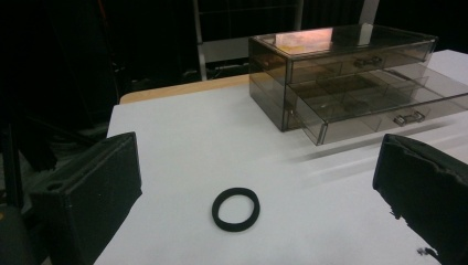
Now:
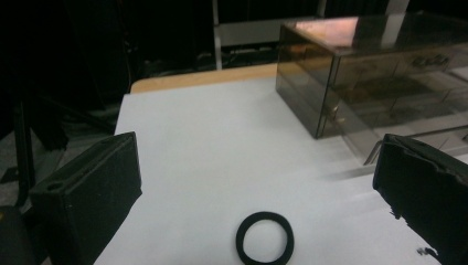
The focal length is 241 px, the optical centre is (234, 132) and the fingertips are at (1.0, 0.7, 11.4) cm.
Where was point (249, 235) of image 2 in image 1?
[224, 206]
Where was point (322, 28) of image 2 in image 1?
[280, 38]
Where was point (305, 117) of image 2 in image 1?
[273, 115]
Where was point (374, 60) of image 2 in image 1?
[321, 61]
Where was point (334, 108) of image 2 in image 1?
[295, 104]
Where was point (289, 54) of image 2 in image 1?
[258, 62]
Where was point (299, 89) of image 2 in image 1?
[268, 93]
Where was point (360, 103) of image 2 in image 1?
[314, 97]
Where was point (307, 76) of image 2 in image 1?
[272, 79]
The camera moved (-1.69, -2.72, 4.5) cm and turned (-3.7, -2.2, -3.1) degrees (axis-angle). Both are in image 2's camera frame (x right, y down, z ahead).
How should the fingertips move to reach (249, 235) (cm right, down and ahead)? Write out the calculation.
Match in image 1: (224, 206)
Lens distortion: small
Corrected for the turn = (224, 206) rotated by (3.7, 2.2, 3.1) degrees = (230, 189)
Shift in y = 189 - 235 = -46 px
Pixels from centre = 189 - 132 = 57 px
Depth = (focal length × move down - pixels from centre × move ahead) / shift = (241 × (-2.72) - 57 × 4.5) / (-46) = (-655.52 - 256.5) / (-46) = -912.02 / (-46) = 19.8 cm
Right of the camera = (x - centre x) × depth / focal length = (249 - 234) × 19.8 / 241 = 1.2 cm
Down from the camera = (y - centre y) × depth / focal length = (235 - 132) × 19.8 / 241 = 8.5 cm
Offset = (right, down, depth) - fingertips = (1.2, 8.5, 19.8) - (1.0, 0.7, 11.4) = (0.2, 7.8, 8.4) cm
Between the fingers? no
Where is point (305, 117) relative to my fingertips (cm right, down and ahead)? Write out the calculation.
Match in image 1: (273, 115)
Lens distortion: small
Corrected for the turn = (273, 115) rotated by (3.7, 2.2, 3.1) degrees = (284, 102)
Shift in x = 284 - 305 = -21 px
Pixels from centre = 284 - 234 = 50 px
Depth = (focal length × move right - pixels from centre × move ahead) / shift = (241 × (-1.69) - 50 × 4.5) / (-21) = (-407.29 - 225) / (-21) = -632.29 / (-21) = 30.1 cm
Right of the camera = (x - centre x) × depth / focal length = (305 - 234) × 30.1 / 241 = 8.9 cm
Down from the camera = (y - centre y) × depth / focal length = (117 - 132) × 30.1 / 241 = -1.9 cm
Offset = (right, down, depth) - fingertips = (8.9, -1.9, 30.1) - (1.0, 0.7, 11.4) = (7.9, -2.6, 18.7) cm
Between the fingers? no
